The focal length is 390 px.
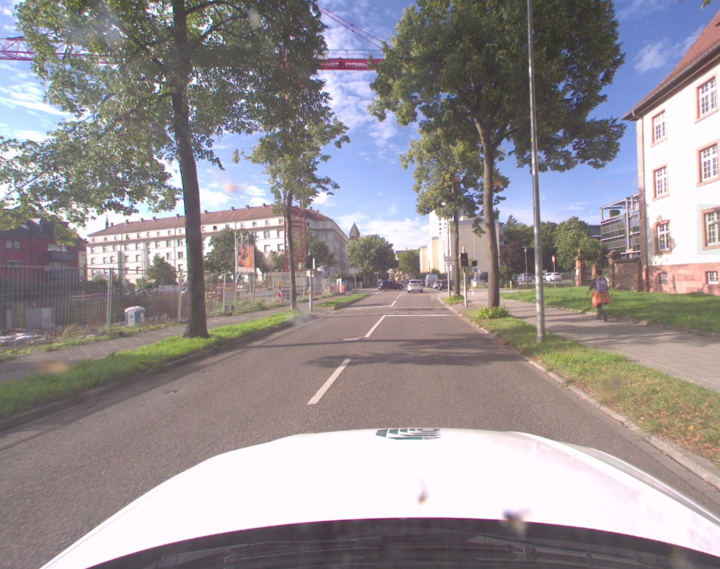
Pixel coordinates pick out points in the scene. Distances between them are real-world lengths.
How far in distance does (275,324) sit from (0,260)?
206 ft

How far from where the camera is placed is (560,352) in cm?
736

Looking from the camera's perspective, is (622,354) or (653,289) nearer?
(622,354)

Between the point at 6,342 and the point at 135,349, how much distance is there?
2324 millimetres

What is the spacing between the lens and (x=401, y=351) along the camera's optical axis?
8.78 metres

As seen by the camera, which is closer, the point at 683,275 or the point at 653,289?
the point at 683,275

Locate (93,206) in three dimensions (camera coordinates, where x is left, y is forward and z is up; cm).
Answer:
(526, 850, 155)

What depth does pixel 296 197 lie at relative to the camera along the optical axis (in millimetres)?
17502

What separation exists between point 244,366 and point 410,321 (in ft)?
29.2

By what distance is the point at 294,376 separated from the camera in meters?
6.99

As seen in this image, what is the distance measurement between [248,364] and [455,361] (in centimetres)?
420

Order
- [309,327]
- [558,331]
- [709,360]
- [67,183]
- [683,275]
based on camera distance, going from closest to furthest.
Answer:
[709,360], [67,183], [558,331], [309,327], [683,275]

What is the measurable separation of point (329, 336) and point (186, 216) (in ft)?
16.6

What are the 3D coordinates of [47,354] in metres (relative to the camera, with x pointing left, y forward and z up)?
(7.07, 9.92, -1.58)

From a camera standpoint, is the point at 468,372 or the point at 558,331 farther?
the point at 558,331

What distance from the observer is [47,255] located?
211 ft

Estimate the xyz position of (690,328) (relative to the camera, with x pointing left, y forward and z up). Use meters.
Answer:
(-7.67, 8.28, -1.02)

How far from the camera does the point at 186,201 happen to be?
417 inches

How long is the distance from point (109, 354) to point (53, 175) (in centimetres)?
395

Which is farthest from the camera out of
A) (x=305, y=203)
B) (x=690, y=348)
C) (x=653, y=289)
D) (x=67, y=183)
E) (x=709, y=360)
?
(x=653, y=289)

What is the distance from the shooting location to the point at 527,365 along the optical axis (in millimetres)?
7003

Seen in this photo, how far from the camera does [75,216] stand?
8.84m

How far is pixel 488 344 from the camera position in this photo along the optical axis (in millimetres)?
9348
